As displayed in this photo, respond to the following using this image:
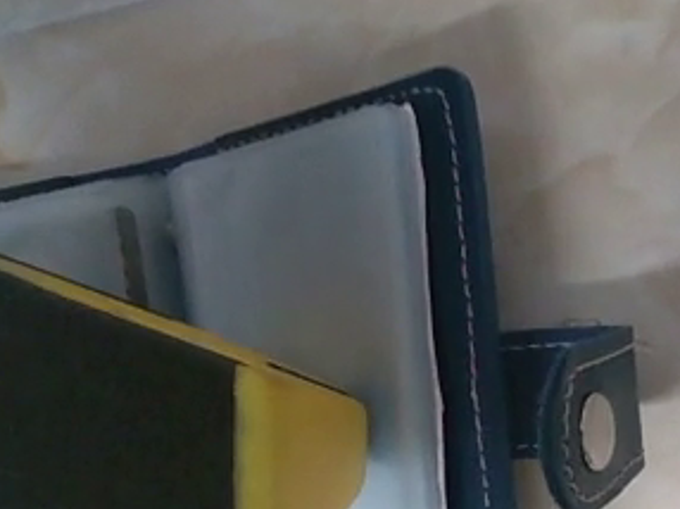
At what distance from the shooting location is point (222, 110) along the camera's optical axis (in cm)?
19.4

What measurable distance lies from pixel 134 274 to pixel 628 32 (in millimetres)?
102

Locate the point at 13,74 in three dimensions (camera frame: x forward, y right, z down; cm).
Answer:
(22.4, -7.4, -4.0)

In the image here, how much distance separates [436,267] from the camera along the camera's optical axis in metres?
0.141

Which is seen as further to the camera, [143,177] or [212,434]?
[143,177]

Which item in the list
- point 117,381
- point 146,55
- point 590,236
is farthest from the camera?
point 146,55

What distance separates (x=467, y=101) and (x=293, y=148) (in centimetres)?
2.9

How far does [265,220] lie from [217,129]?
0.042 meters

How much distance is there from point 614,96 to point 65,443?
0.334 feet

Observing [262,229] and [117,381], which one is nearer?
[117,381]

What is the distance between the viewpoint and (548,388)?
5.09 inches

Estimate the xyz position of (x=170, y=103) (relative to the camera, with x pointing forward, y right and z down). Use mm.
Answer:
(201, -35, -31)

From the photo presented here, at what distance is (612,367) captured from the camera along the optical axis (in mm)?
138

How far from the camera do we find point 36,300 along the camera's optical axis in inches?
4.12

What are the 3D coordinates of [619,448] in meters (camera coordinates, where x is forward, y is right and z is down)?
(0.139, 0.043, 0.030)

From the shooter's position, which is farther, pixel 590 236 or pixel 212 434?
pixel 590 236

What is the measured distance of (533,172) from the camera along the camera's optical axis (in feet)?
0.531

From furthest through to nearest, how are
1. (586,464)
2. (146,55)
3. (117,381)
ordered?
1. (146,55)
2. (586,464)
3. (117,381)

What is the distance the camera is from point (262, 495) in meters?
0.119

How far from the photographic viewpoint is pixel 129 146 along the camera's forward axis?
8.15 inches

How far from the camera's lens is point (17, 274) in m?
0.113

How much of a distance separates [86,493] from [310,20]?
107 millimetres

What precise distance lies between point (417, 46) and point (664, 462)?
0.279 feet
